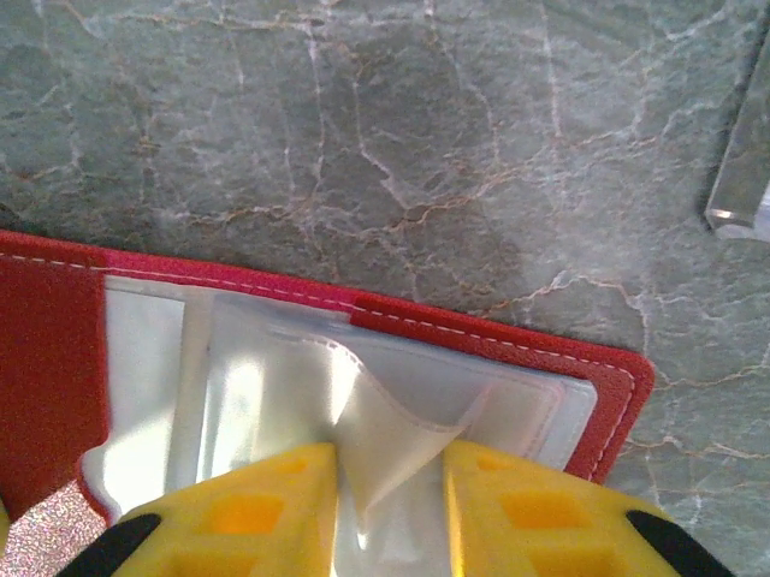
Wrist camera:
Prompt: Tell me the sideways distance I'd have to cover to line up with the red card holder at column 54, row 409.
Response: The arm's lateral step to align the jaws with the red card holder at column 54, row 409 is 65 millimetres left.

